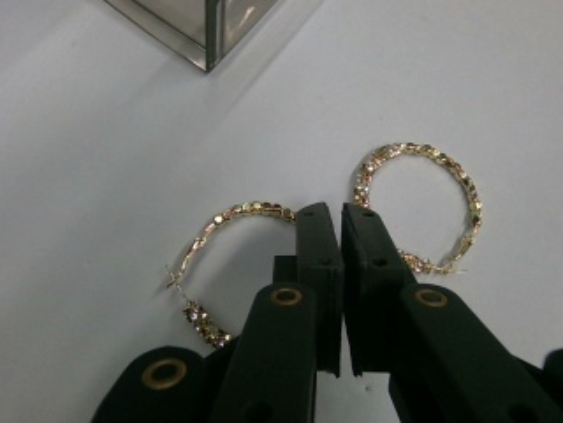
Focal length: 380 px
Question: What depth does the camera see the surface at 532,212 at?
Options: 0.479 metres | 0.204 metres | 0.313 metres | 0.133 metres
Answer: 0.133 metres

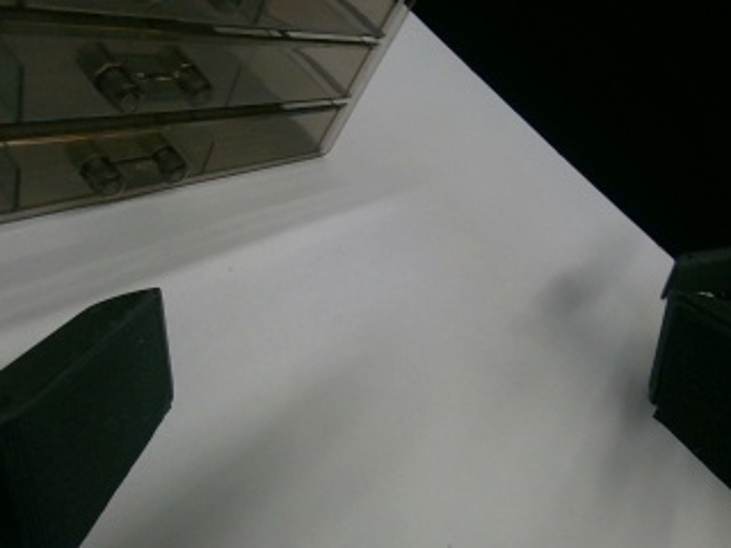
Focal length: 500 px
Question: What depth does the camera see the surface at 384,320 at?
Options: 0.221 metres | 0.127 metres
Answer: 0.221 metres

